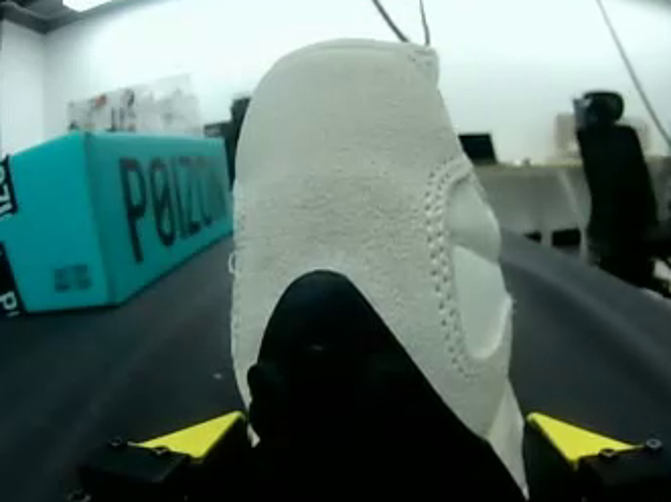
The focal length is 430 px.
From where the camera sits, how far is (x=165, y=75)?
9.954 ft

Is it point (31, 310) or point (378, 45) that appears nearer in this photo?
point (378, 45)

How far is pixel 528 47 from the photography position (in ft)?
9.57

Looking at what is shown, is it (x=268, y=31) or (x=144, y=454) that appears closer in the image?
(x=144, y=454)

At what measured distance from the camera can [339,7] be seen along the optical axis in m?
2.91

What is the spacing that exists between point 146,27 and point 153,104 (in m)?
0.79

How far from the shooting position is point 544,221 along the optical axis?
3.15 meters

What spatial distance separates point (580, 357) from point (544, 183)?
327.7 centimetres

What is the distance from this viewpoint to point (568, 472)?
0.07 metres

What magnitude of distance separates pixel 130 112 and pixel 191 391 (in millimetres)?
3524

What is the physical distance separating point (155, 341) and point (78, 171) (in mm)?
175

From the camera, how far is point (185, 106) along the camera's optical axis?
111.63 inches

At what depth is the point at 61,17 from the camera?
2860mm

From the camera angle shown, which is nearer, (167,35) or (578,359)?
(578,359)

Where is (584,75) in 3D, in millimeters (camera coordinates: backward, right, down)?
(-2936, 2040, -1507)

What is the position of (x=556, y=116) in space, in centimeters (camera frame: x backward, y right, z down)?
(-300.5, 174.9, -111.1)

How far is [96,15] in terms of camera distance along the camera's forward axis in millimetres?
2960

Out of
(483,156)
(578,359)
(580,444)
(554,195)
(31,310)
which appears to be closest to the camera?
(580,444)

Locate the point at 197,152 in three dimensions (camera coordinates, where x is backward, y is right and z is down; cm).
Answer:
(-58.3, -20.0, -14.0)

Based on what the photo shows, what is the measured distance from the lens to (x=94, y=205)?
0.33 m

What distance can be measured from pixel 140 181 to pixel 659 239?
198.9 centimetres

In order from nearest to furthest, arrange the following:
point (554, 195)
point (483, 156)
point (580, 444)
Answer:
point (580, 444), point (483, 156), point (554, 195)

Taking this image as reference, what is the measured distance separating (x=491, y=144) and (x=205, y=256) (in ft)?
8.92
